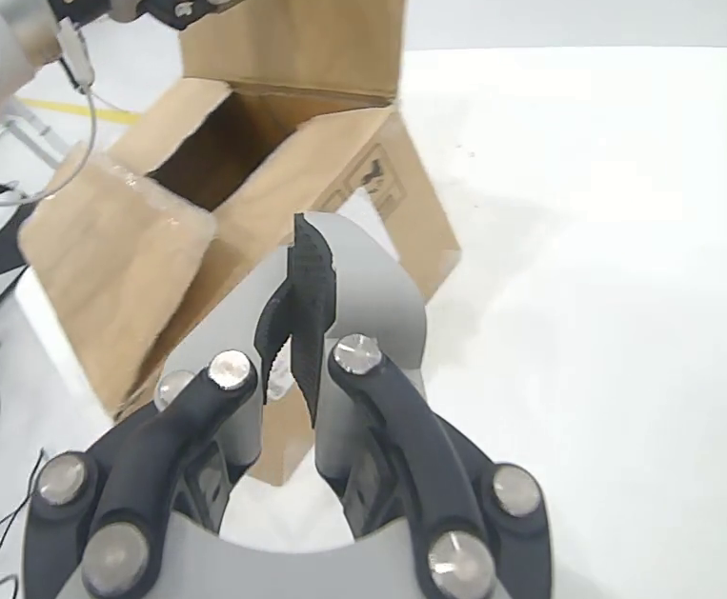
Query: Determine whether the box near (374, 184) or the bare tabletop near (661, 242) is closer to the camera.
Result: box
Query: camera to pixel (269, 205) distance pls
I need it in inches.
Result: 10.8
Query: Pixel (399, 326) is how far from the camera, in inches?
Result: 4.0
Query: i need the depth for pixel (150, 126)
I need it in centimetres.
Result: 40.2
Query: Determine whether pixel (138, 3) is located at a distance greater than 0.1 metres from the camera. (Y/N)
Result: Y.
